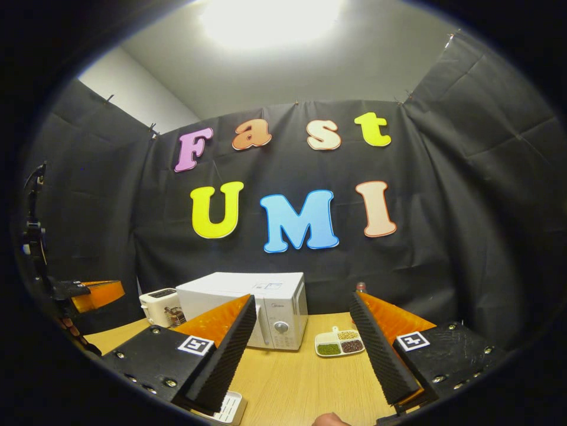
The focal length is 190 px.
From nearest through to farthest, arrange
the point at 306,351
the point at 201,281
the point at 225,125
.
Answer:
the point at 306,351, the point at 201,281, the point at 225,125

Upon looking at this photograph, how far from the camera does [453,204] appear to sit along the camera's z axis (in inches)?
23.00

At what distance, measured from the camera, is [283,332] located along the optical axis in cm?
44.5

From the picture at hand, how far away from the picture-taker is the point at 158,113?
1670 mm

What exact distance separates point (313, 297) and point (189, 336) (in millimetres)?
818

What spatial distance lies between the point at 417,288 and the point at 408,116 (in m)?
1.109

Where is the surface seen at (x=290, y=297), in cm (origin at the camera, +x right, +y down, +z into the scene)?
(1.6, 25.8, 46.3)

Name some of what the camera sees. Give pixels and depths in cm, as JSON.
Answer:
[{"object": "microwave", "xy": [281, 312], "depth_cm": 45.4}]

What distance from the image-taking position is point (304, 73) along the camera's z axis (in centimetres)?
168.5

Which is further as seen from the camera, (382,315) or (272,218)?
(272,218)

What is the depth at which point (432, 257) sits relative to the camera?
66.7cm

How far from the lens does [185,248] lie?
918mm

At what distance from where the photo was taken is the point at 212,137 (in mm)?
1048

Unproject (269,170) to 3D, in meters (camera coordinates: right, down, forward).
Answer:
(-0.076, -0.243, 0.939)

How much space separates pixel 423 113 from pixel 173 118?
266.0 centimetres

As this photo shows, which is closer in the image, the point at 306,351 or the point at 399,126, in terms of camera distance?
the point at 306,351

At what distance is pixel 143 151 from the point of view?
3.460ft

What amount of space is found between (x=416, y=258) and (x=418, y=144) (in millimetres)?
684
